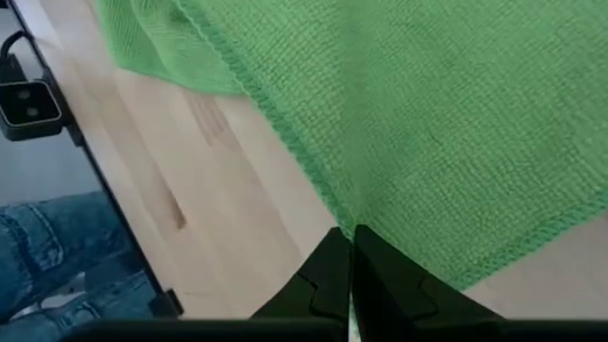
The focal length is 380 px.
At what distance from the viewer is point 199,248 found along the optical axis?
0.944 feet

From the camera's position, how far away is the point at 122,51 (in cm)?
25.6

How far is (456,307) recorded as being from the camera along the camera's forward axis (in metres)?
0.060

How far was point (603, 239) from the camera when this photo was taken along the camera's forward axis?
0.425 ft

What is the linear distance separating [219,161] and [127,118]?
109 mm

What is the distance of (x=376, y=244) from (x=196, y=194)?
207mm

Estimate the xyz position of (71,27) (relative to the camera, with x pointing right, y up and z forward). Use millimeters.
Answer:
(-197, 122, 321)

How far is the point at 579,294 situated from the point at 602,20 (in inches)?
3.83

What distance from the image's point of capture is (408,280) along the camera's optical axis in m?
0.070

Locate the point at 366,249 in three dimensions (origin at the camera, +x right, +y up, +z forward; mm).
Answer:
(14, -18, 87)

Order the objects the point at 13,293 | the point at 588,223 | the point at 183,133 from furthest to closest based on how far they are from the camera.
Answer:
the point at 13,293 → the point at 183,133 → the point at 588,223

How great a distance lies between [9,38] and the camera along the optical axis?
0.373 meters

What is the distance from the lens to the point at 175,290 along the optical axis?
0.330m

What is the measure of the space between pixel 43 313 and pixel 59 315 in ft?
0.093

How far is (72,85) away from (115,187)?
0.335 ft

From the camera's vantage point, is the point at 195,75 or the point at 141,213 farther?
the point at 141,213

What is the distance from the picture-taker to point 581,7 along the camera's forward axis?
112 mm

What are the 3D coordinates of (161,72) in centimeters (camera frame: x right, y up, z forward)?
(-9.4, 6.4, 24.9)

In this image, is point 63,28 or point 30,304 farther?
point 30,304

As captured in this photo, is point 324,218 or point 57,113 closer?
point 324,218

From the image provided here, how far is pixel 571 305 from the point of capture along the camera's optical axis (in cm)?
14.1

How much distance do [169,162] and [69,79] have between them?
0.154 meters

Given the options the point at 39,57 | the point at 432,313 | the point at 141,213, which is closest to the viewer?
the point at 432,313
